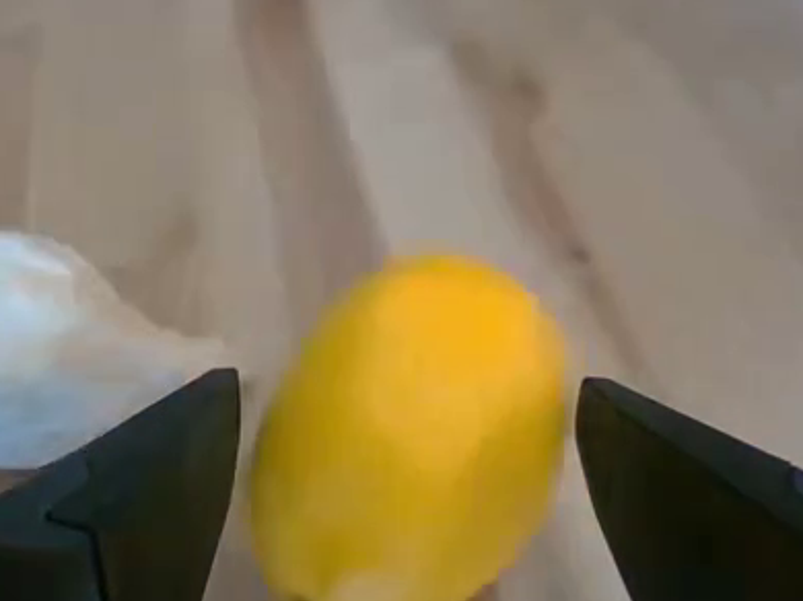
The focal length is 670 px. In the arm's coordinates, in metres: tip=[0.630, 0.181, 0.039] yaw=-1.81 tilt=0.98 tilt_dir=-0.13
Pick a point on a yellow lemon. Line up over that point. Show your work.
Yellow lemon: at (410, 447)
Going straight down, the gripper lands at: (420, 397)
Gap right in the image: about -0.001 m
Gap up in the image: about -0.013 m
Image right, in the arm's axes = (cos(yaw), sin(yaw)) = (cos(-1.81), sin(-1.81)) = (-0.237, -0.972)
Image up, in the arm's axes = (-sin(yaw), cos(yaw)) = (0.972, -0.237)
Move = gap right * image right + gap up * image up = -0.001 * (-0.237, -0.972) + (-0.013) * (0.972, -0.237) = (-0.012, 0.004) m
Target = tip + move = (0.630, 0.181) + (-0.012, 0.004) = (0.618, 0.185) m
Distance to move = sqrt((-0.012)^2 + 0.004^2) = 0.013 m
Lined up to begin with (within 0.02 m)? 0.013 < 0.02, so yes
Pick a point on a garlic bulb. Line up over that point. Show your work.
Garlic bulb: at (21, 355)
Going straight down, the gripper lands at: (420, 397)
Gap right in the image: about -0.069 m
Gap up in the image: about 0.010 m
Image right, in the arm's axes = (cos(yaw), sin(yaw)) = (cos(-1.81), sin(-1.81)) = (-0.237, -0.972)
Image up, in the arm's axes = (-sin(yaw), cos(yaw)) = (0.972, -0.237)
Move = gap right * image right + gap up * image up = -0.069 * (-0.237, -0.972) + 0.010 * (0.972, -0.237) = (0.026, 0.065) m
Target = tip + move = (0.630, 0.181) + (0.026, 0.065) = (0.656, 0.246) m
Distance to move = sqrt(0.026^2 + 0.065^2) = 0.070 m
Lined up to begin with (within 0.02 m)? 0.070 >= 0.02, so no
